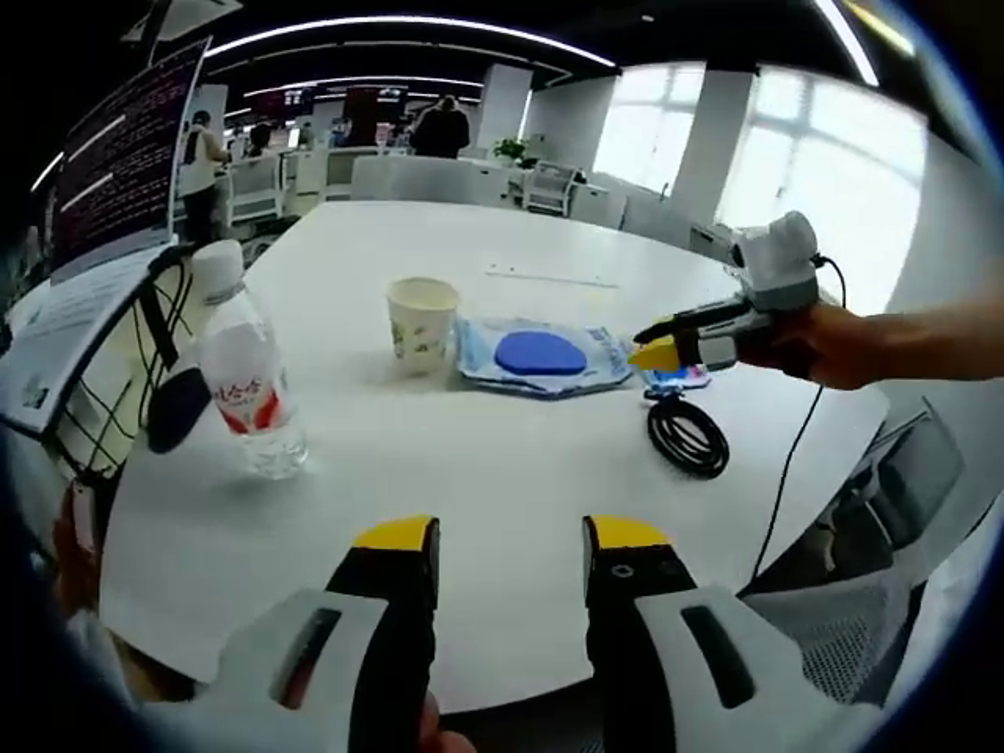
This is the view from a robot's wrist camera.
> Find the bottle in the image. Is the paper cup to the right or left of it?
Right.
> How do I get the paper cup @ [419, 297] to the location of the blue disc @ [527, 353]? Answer in camera directions: left/right, up/down, forward/back. A rough figure will do.
11 centimeters to the right, 5 centimeters down, 6 centimeters forward.
> Relative to the camera, is the bottle closer or farther than the paper cup?
Closer.
